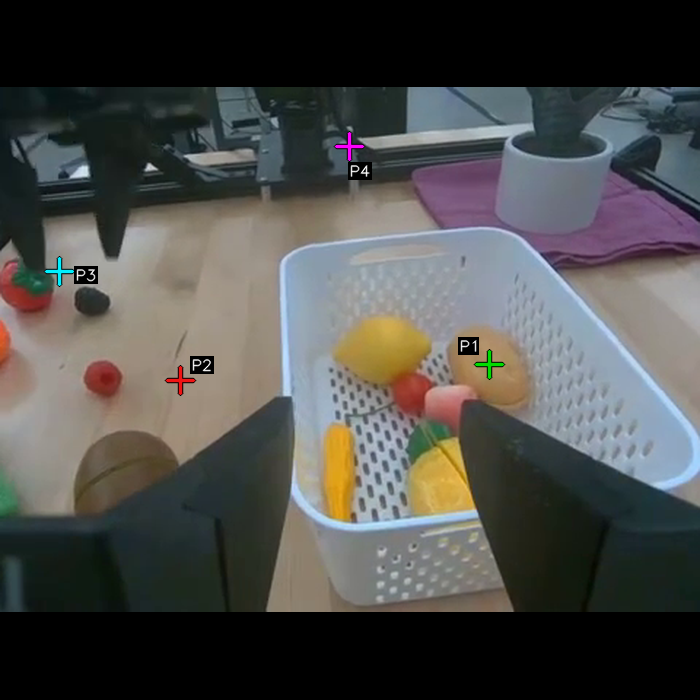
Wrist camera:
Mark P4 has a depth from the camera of 62.3 cm.
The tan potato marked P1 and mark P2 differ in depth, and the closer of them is the tan potato marked P1.
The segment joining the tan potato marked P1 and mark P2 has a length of 21.2 cm.
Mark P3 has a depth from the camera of 46.5 cm.
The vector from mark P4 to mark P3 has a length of 38.3 cm.
